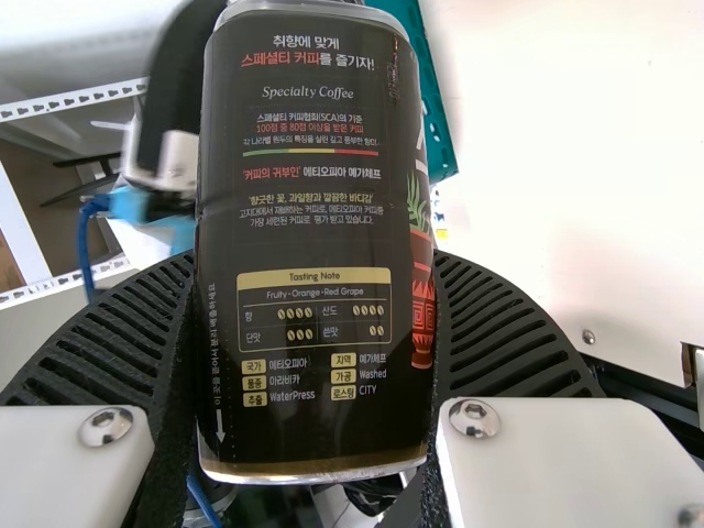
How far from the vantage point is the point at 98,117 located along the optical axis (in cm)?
99.7

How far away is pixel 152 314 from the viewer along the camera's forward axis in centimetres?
9.0

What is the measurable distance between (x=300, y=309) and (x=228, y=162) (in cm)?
3.6

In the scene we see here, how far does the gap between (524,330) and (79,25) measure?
1.009m

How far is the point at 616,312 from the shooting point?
369 mm

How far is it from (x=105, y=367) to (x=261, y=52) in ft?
0.236

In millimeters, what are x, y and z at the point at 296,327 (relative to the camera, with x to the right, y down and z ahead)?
(-11, 13, 87)

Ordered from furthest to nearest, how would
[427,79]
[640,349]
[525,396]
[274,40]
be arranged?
[427,79] > [640,349] > [274,40] > [525,396]

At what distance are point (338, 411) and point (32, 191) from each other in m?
1.168

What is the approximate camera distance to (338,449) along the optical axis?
0.086 m

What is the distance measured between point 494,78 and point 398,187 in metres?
0.378

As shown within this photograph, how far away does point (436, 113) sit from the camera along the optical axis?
1.649 feet

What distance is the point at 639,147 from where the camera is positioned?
0.997ft

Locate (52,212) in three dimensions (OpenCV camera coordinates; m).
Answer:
(-0.729, -0.123, 1.036)

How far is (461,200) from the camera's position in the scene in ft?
1.865

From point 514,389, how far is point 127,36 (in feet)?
3.546

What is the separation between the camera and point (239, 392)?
0.286 feet

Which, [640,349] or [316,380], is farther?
[640,349]

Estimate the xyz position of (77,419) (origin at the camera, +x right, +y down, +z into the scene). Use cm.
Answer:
(-4.0, 2.3, 6.3)

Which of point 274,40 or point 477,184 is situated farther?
point 477,184

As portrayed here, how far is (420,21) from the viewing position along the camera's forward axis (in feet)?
1.593

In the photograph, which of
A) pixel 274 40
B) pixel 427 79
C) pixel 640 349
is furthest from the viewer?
pixel 427 79

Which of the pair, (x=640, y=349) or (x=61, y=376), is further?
(x=640, y=349)
